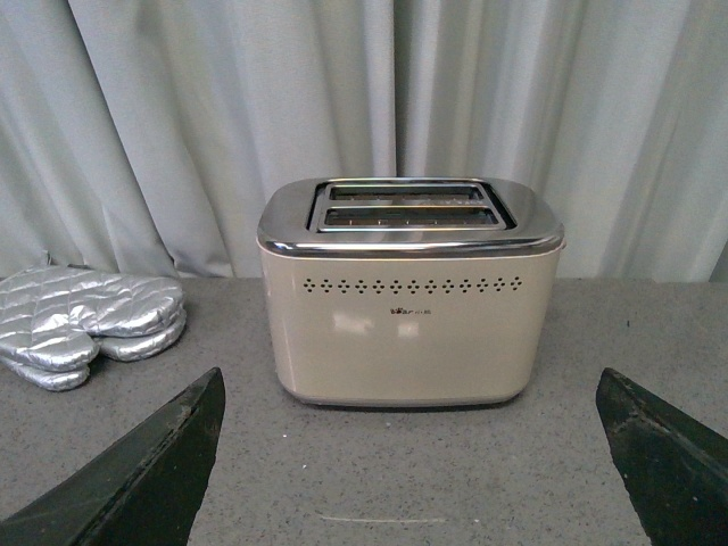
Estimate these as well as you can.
> Is the toaster at (407, 284) left or right of the robot hand?
Easy: right.
> Still short of the toaster at (407, 284) after the jaws advance 360 mm straight ahead? True or false?
False.
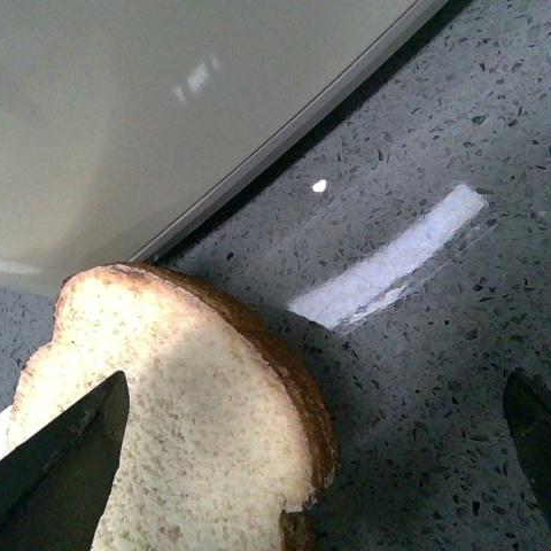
> Is the bread at (229, 452) left or right of the robot hand?
Easy: left.
